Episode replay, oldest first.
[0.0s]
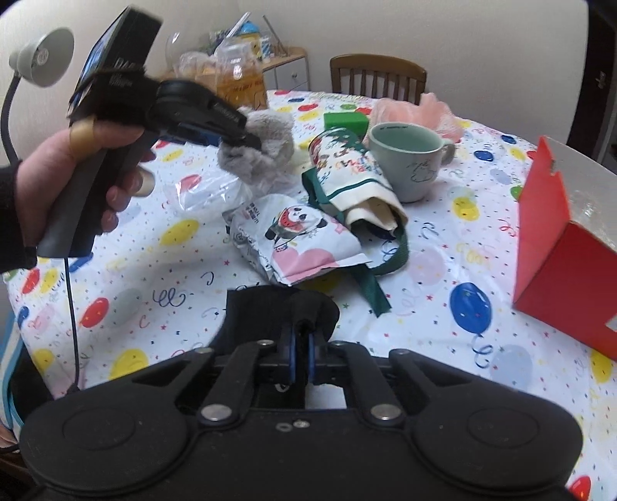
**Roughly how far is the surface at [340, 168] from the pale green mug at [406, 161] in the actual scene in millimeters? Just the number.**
70

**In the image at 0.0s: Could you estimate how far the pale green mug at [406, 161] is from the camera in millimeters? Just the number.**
270

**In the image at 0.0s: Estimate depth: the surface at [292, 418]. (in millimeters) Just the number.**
55

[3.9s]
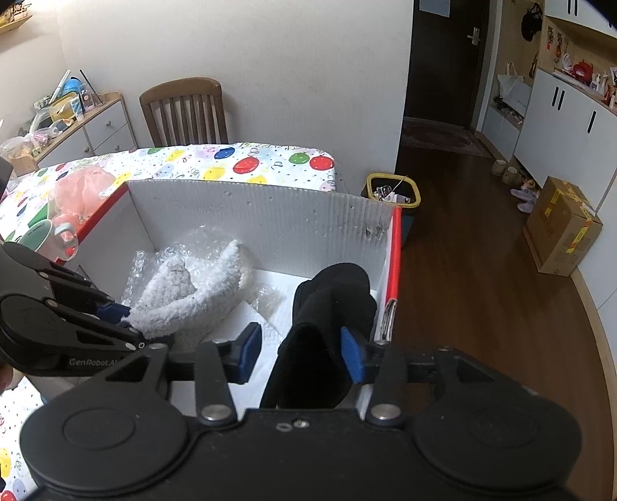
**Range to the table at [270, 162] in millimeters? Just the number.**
460

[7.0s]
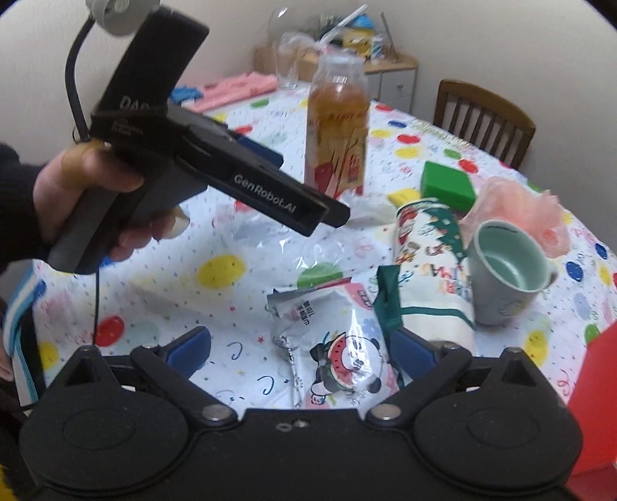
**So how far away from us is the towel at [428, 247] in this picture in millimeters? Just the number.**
237

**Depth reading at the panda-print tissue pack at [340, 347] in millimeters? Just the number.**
191

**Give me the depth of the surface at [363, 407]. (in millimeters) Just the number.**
167

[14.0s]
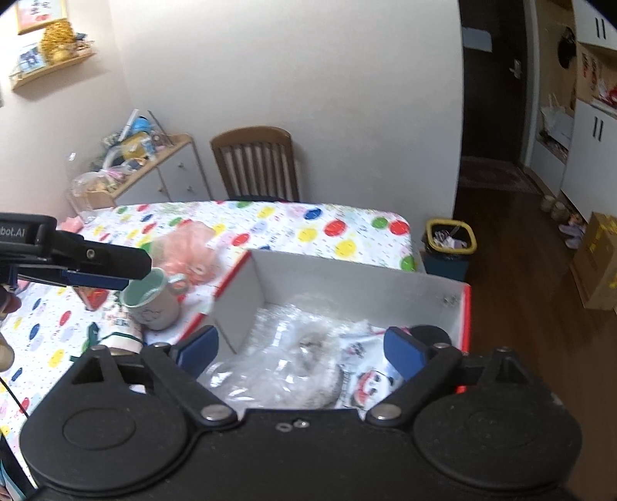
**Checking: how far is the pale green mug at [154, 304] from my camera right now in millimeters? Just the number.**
385

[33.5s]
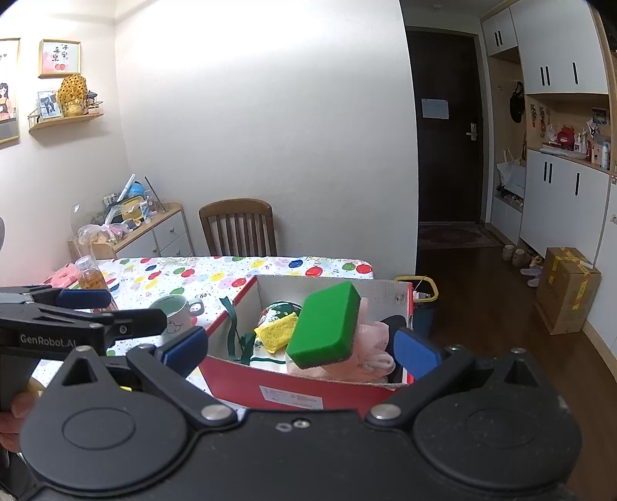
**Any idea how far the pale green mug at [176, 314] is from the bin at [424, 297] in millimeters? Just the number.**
1257

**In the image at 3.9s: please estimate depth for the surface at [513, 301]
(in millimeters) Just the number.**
1092

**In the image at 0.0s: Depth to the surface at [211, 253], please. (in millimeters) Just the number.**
293

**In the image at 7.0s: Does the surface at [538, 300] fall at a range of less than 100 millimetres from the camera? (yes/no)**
No.

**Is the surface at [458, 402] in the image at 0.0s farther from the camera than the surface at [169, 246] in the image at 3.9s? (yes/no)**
No.

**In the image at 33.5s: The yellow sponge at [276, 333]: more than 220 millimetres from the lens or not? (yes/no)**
Yes.

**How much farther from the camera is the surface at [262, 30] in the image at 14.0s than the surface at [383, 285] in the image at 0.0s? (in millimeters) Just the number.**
642

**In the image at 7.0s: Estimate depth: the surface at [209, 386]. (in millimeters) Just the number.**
214

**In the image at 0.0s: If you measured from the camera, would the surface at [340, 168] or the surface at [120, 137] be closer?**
surface at [120, 137]

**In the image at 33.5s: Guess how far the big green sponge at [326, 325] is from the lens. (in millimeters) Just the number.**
304

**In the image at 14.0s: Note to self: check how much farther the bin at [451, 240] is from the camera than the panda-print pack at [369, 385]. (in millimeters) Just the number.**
962

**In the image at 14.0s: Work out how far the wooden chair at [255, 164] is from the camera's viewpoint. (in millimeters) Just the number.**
1331

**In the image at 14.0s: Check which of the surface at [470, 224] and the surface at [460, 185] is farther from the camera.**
surface at [460, 185]

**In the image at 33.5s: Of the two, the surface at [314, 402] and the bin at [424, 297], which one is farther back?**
bin at [424, 297]

